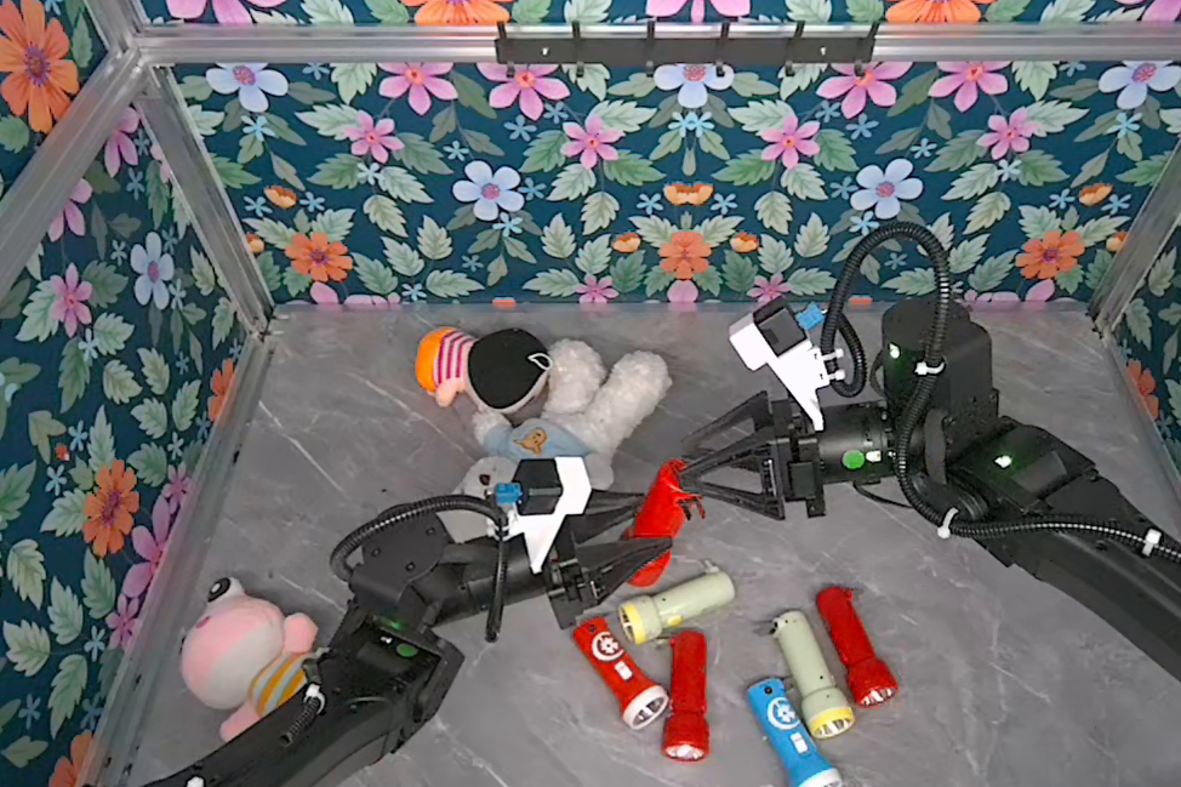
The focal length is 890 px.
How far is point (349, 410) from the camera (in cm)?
112.3
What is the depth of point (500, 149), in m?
1.068
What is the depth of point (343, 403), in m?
1.139
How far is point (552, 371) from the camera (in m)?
1.072
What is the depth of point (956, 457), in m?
0.598
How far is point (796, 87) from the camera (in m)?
1.011
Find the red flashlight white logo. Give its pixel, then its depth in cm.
(643, 705), 84.4 cm
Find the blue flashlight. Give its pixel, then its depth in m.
(815, 783), 0.795 m
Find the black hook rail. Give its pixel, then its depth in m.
(572, 51), 0.935 m
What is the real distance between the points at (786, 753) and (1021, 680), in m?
0.266
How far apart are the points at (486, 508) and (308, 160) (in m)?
0.671
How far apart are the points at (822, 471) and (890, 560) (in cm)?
41.0
